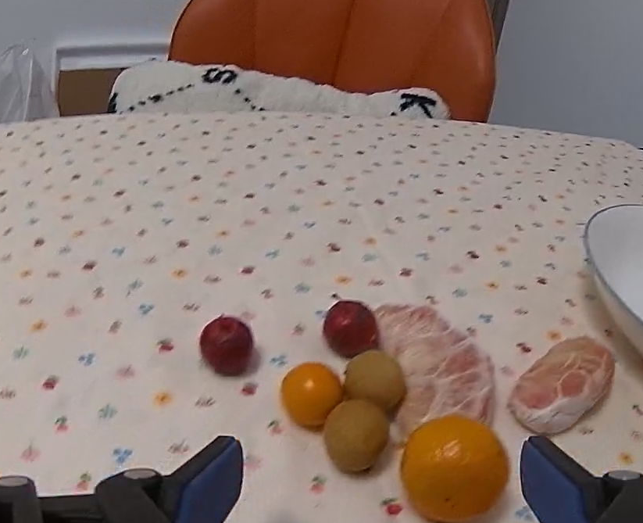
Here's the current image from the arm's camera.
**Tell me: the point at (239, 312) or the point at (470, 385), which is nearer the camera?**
point at (470, 385)

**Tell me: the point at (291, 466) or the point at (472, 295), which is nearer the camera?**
point at (291, 466)

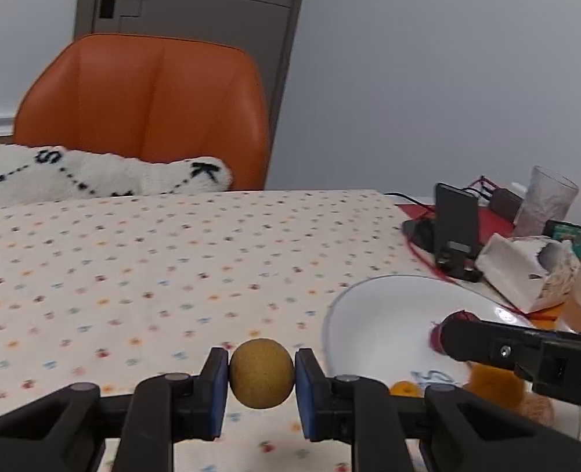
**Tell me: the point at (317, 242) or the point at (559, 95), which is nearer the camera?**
point at (317, 242)

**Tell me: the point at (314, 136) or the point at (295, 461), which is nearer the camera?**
point at (295, 461)

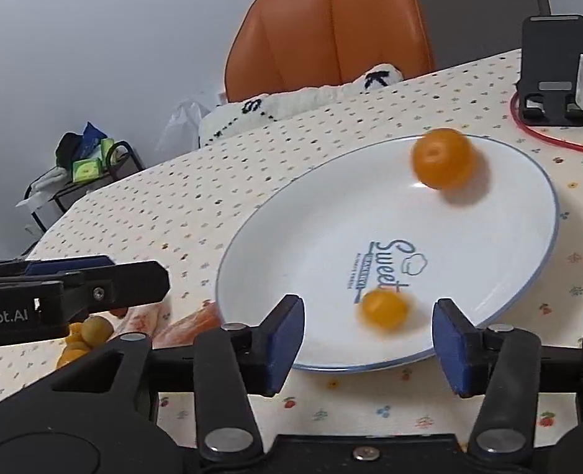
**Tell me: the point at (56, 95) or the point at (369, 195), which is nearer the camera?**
point at (369, 195)

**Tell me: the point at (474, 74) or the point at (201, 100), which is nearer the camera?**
point at (474, 74)

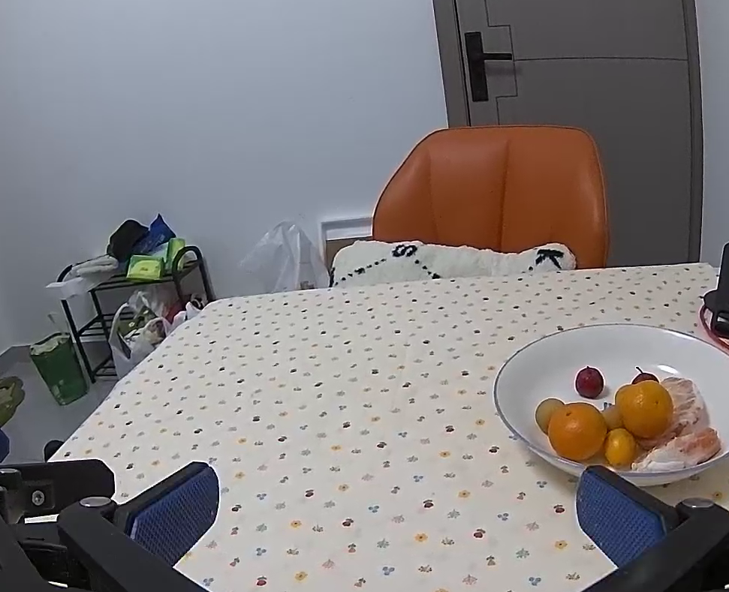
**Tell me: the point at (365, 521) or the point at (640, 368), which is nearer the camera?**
point at (365, 521)

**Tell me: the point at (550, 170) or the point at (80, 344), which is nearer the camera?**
point at (550, 170)

